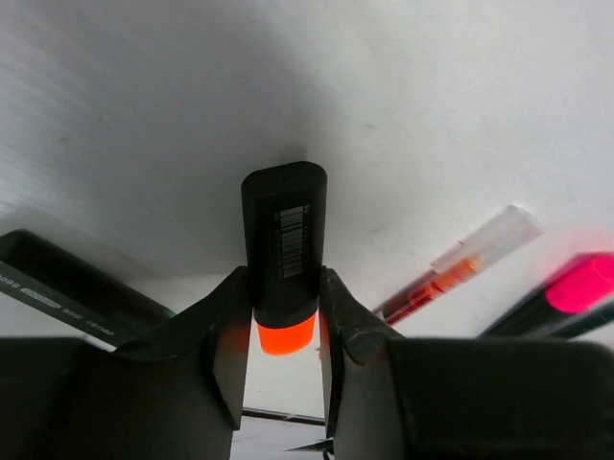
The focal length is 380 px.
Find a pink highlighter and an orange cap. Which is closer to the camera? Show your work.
Pink highlighter: pixel (587, 285), depth: about 18.4 cm
Orange cap: pixel (278, 342), depth: about 14.9 cm
Comparison: 14.9 < 18.4
Answer: orange cap
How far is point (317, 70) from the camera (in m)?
0.092
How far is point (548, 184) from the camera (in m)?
0.138
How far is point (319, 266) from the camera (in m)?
0.128
